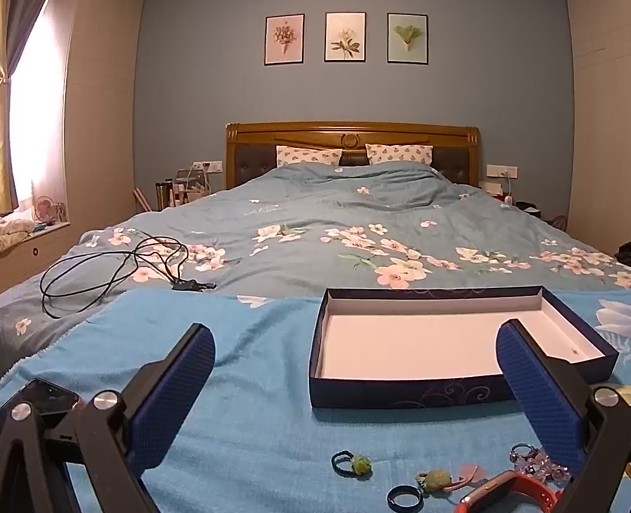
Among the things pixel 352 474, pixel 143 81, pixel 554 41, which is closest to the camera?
pixel 352 474

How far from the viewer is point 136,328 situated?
1.248ft

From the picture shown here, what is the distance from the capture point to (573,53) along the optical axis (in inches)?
72.56

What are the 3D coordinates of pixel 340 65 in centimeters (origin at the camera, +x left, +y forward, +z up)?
(-14.8, 221.3, 133.7)

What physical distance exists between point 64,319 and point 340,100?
220.6 centimetres

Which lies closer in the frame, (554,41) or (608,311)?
(608,311)

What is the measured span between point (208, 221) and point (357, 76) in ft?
5.368

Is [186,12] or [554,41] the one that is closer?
[554,41]

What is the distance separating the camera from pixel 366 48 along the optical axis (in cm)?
214.6

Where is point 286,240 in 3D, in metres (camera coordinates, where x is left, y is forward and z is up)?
(0.074, 0.892, 0.041)

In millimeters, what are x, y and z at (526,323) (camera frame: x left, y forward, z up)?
(-259, 376, -89)

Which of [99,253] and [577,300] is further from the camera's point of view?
[99,253]

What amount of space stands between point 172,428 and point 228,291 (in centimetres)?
59.8

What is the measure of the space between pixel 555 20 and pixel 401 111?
1.554 meters

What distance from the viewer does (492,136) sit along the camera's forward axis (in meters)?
2.199

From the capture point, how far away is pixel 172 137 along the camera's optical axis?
254.8cm

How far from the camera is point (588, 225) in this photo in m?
1.975

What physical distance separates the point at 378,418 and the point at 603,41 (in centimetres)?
270.6

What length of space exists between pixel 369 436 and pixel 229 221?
1.070 meters

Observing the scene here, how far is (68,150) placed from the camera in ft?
6.196

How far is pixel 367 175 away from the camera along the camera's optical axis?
6.694 feet

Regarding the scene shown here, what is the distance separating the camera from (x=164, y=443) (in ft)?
0.253

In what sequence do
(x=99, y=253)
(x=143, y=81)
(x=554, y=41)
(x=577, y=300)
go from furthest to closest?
(x=143, y=81) > (x=554, y=41) > (x=99, y=253) > (x=577, y=300)
